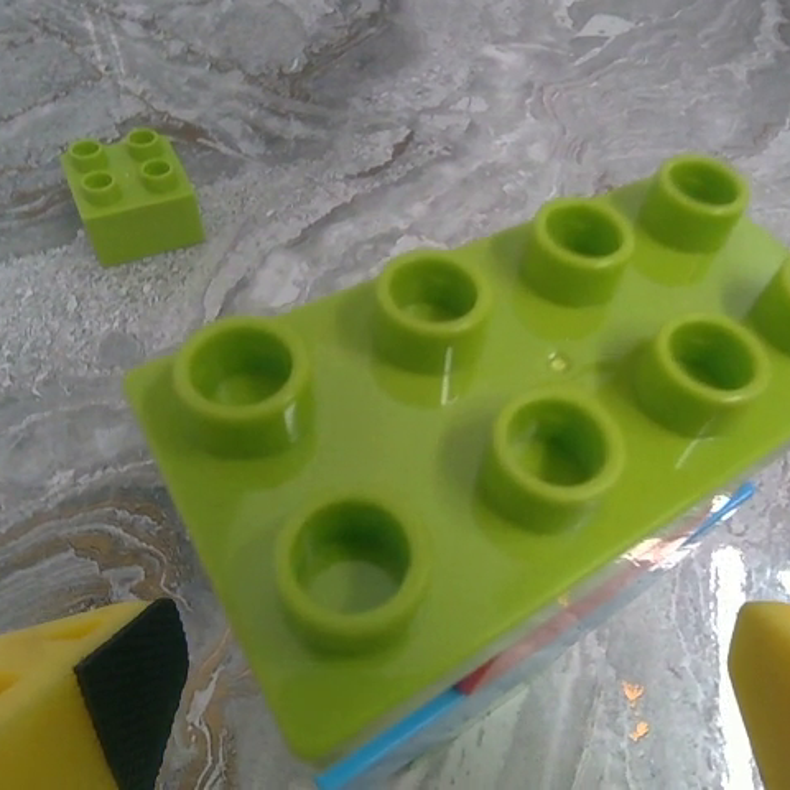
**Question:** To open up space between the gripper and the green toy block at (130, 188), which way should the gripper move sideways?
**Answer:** right

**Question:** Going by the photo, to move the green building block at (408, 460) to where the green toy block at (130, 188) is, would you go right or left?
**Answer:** left

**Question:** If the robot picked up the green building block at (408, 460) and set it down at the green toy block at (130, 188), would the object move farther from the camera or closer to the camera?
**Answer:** farther

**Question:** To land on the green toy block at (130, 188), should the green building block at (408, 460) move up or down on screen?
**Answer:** up

